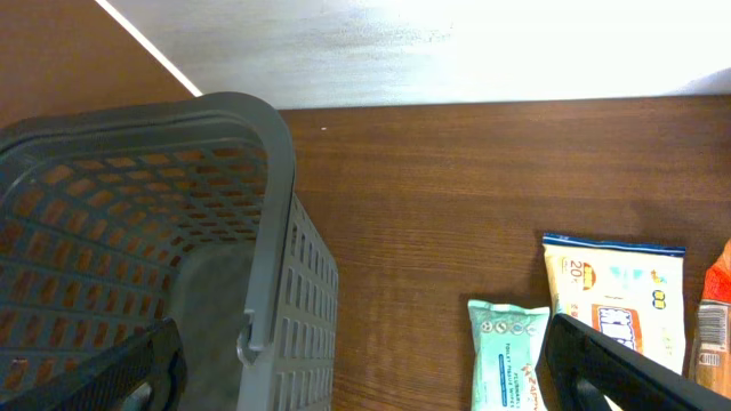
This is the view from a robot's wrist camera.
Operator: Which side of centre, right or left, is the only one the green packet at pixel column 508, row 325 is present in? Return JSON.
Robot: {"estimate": "right"}
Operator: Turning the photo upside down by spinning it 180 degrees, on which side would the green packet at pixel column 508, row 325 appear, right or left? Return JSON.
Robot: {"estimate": "left"}
